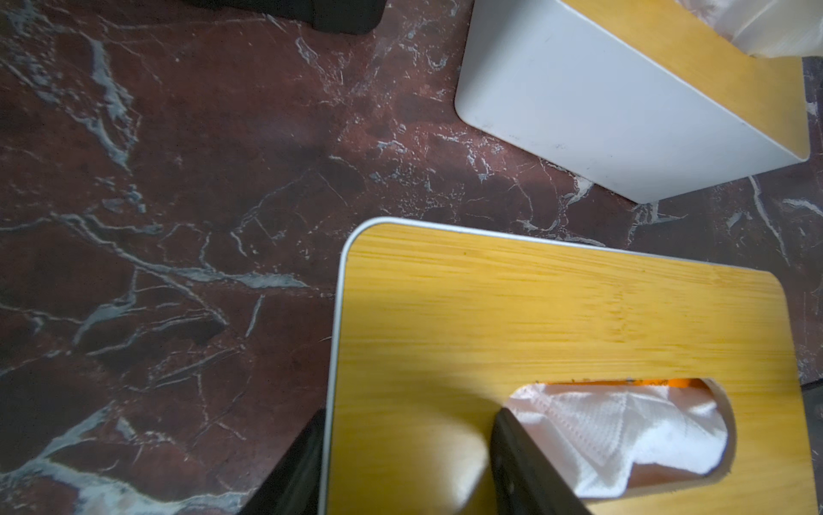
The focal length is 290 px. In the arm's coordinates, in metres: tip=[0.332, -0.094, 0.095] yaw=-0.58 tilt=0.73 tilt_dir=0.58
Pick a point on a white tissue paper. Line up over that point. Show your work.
White tissue paper: at (598, 428)
Where the gripper would land: (411, 419)
Offset right in the picture ≈ 0.063 m
Offset up in the picture ≈ -0.004 m
Picture right, in the arm's axes = (cos(yaw), sin(yaw)) = (cos(-0.58), sin(-0.58)) = (0.836, -0.548)
Picture up, in the arm's axes = (-sin(yaw), cos(yaw)) = (0.548, 0.836)
Move = offset right * picture right + offset up * picture up = 0.063 * (0.836, -0.548) + (-0.004) * (0.548, 0.836) = (0.050, -0.038) m
Goal = tip + move = (0.332, -0.094) + (0.050, -0.038) = (0.382, -0.132) m
Distance to move = sqrt(0.050^2 + (-0.038)^2) = 0.063 m
Lined up before moving (within 0.02 m)? 0.063 >= 0.02, so no
